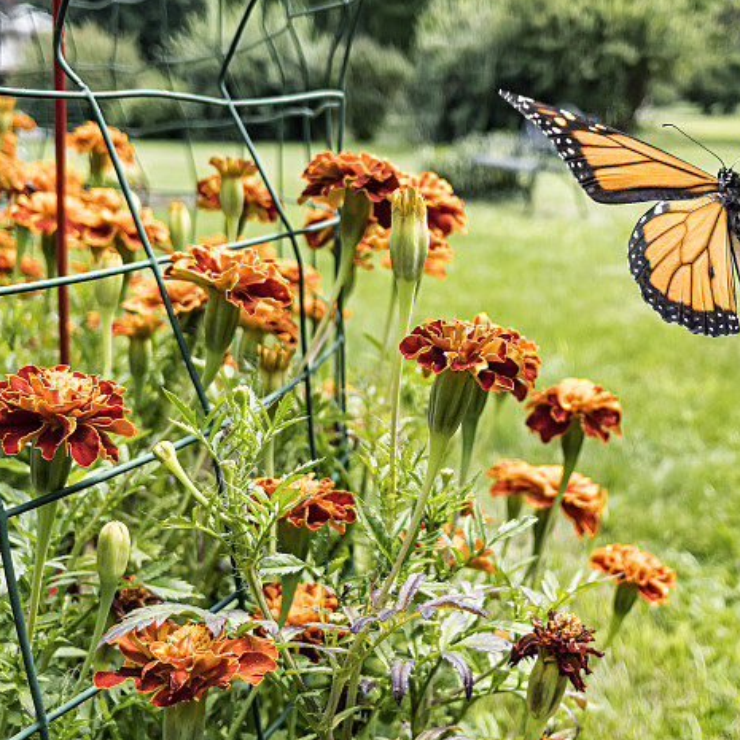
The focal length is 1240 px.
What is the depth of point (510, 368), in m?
0.354
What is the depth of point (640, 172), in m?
0.427
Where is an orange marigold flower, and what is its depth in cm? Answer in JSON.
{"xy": [186, 661], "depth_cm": 31.5}
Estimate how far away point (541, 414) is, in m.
0.442
